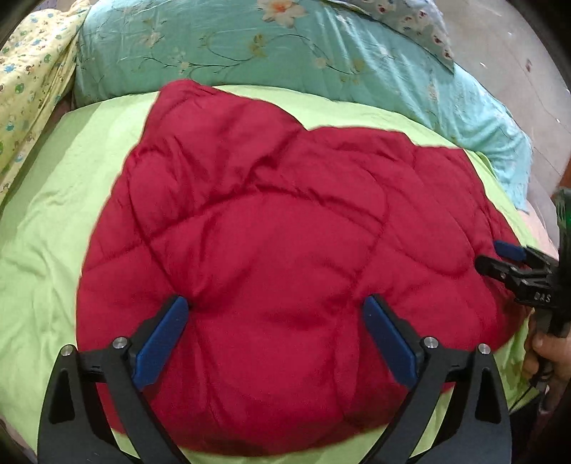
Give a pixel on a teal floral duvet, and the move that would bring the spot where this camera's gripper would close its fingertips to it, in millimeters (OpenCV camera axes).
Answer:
(271, 46), offset (-10, -464, 242)

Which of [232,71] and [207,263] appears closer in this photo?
[207,263]

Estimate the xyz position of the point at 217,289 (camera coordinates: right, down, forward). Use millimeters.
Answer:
(-29, 28, 105)

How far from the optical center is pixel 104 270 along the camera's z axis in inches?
3.93

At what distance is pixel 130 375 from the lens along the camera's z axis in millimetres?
50

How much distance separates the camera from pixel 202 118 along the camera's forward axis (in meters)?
0.137

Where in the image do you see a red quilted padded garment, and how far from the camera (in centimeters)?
(271, 250), 11.6 centimeters

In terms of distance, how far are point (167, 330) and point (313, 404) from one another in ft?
0.252

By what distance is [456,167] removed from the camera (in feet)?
0.663

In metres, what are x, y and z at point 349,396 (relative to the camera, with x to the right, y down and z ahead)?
(0.037, 0.082, 0.084)

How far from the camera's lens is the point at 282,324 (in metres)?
0.101

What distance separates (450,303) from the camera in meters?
0.104

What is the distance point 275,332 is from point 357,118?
0.531 m

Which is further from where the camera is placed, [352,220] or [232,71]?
[232,71]

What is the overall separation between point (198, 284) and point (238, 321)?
27 millimetres

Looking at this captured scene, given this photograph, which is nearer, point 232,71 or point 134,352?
point 134,352

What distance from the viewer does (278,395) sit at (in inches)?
3.27

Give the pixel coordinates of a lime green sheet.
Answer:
[46, 228]

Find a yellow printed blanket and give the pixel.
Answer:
(28,85)

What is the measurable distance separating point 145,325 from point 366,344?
0.106m

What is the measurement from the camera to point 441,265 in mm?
121
